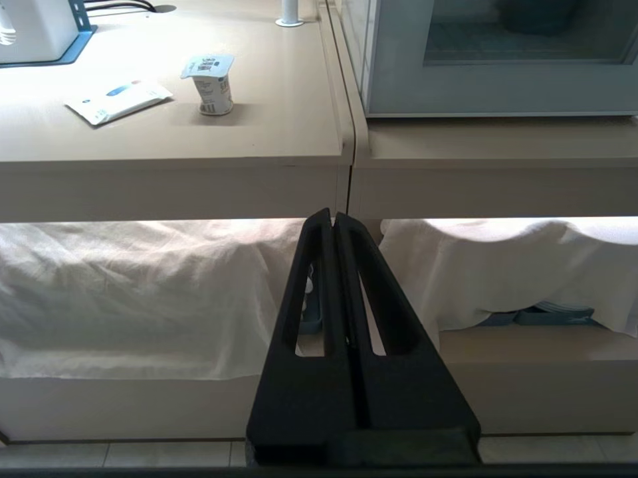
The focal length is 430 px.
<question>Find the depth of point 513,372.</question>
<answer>923 mm</answer>
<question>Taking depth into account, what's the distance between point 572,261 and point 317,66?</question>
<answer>580 mm</answer>
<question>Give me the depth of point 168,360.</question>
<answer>853 mm</answer>
